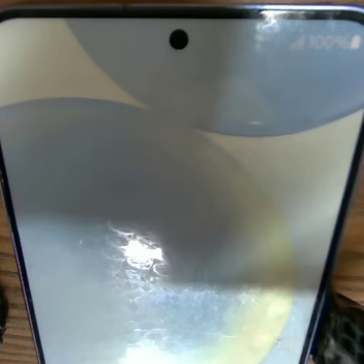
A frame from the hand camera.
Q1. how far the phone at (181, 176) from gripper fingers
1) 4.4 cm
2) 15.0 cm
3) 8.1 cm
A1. 1) 4.4 cm

